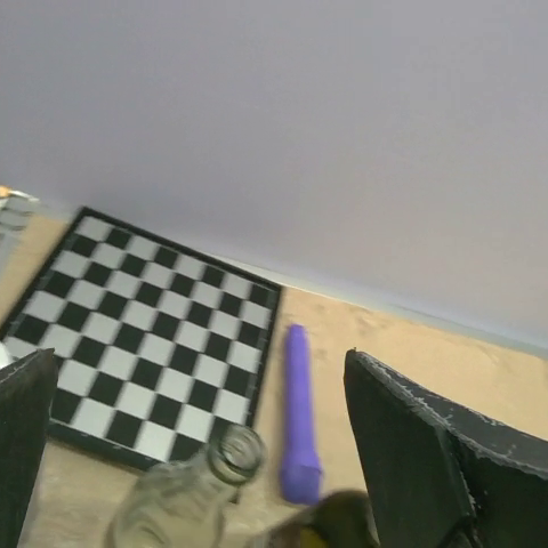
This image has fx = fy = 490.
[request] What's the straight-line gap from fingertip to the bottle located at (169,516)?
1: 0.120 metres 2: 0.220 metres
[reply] 2
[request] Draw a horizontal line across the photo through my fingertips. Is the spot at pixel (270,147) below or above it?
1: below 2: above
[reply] 2
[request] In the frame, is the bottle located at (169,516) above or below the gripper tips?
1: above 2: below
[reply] 2
